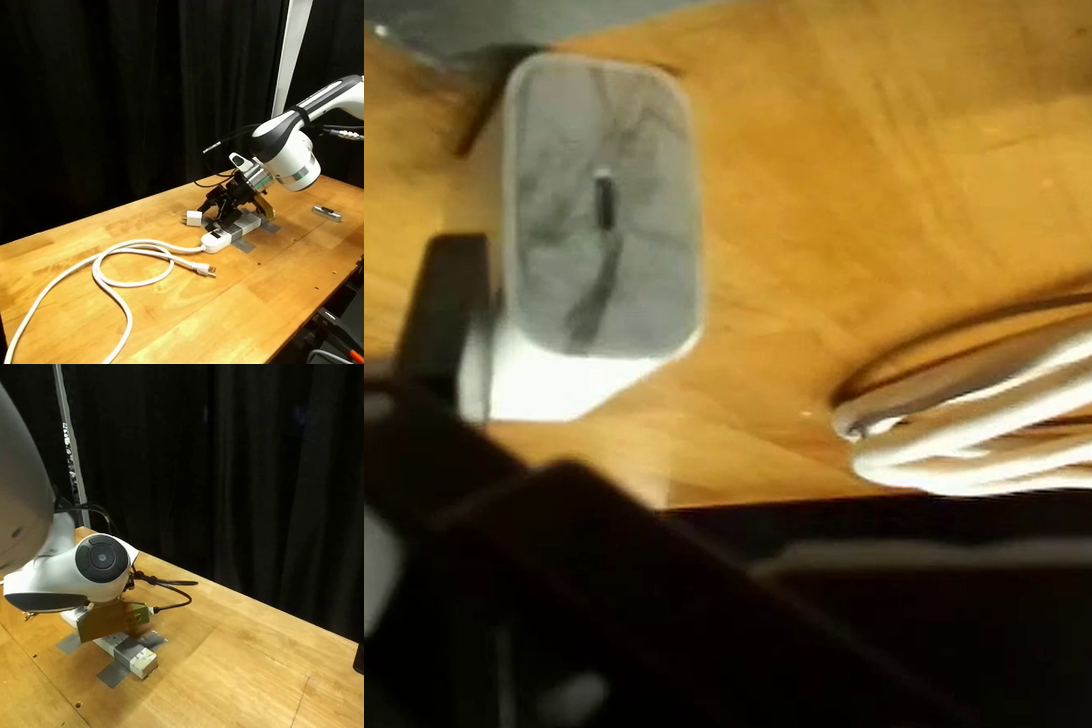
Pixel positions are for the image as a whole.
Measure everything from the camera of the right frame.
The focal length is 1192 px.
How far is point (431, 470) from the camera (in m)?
0.100
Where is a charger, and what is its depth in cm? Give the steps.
Location: (585, 234)
Endpoints: (495, 235), (702, 262)
Span in pixels = √((702 - 495)² + (262 - 235)²) = 209 px
Physical span ≈ 2.8 cm
Distance = focal length · physical span / span in pixels = 1192 · 2.8 / 209 = 16.0 cm
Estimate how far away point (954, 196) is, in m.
0.216
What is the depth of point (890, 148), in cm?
19.5
